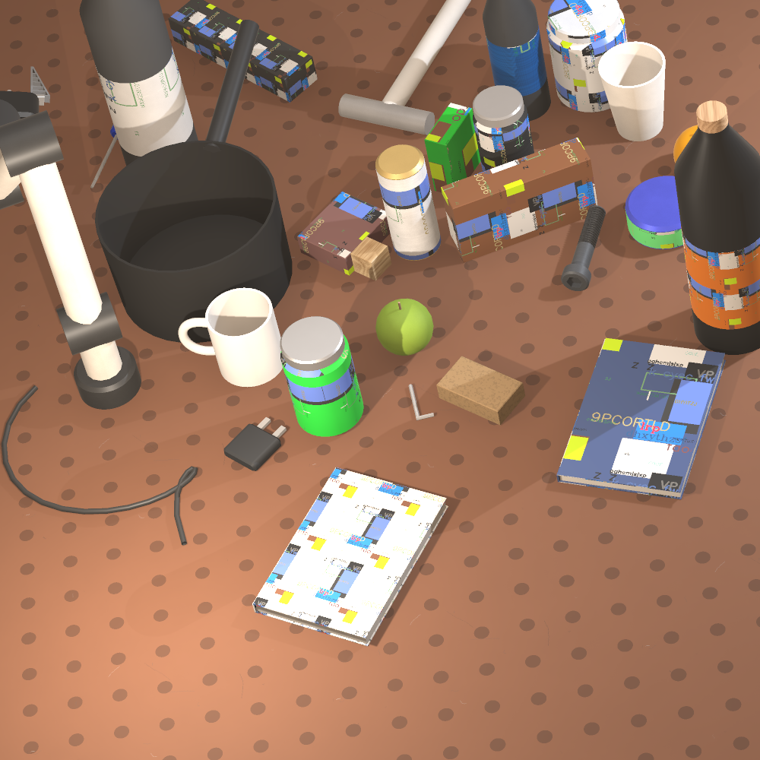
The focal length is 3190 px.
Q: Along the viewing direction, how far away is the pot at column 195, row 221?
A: 359cm
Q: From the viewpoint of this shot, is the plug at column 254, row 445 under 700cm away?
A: yes
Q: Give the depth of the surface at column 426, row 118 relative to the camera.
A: 361cm
